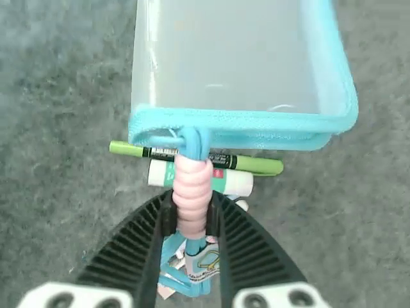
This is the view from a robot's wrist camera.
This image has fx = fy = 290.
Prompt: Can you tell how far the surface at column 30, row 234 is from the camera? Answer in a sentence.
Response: From the lens, the surface at column 30, row 234 is about 23.0 cm away.

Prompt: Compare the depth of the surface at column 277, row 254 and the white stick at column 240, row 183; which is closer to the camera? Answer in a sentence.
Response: Between the surface at column 277, row 254 and the white stick at column 240, row 183, the one more in the foreground is the surface at column 277, row 254.

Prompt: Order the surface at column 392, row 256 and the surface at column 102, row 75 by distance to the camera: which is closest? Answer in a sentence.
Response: For the surface at column 392, row 256 versus the surface at column 102, row 75, closer to the camera is the surface at column 102, row 75.

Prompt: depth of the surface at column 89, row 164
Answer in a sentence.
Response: The depth of the surface at column 89, row 164 is 23.5 cm.

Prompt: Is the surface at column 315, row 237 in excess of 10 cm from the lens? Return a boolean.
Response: true

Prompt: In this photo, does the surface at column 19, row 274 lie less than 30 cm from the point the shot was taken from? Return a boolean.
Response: true

